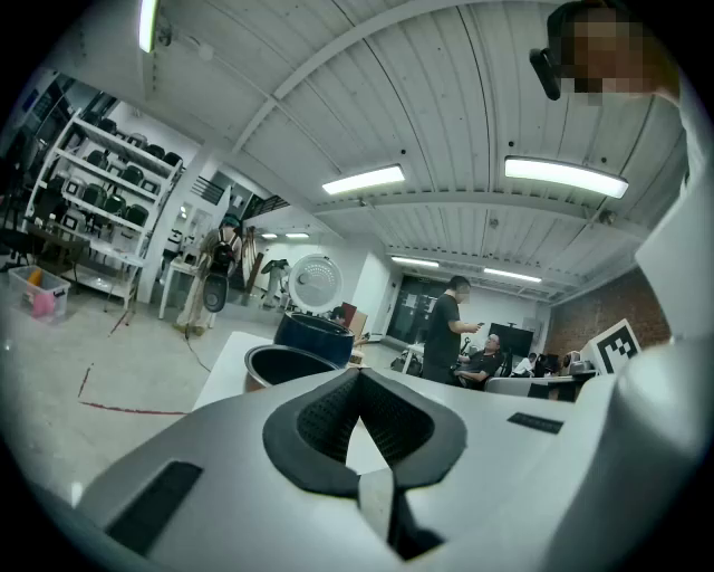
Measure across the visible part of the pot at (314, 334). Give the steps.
Actual span ≈ 24.8 cm
Edge pixels: (280, 323), (350, 349)
Span in the image = √((350 - 280)² + (349 - 323)²) = 75 px
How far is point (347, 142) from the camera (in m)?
1.730
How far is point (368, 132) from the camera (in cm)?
151.2
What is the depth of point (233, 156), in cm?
206.9
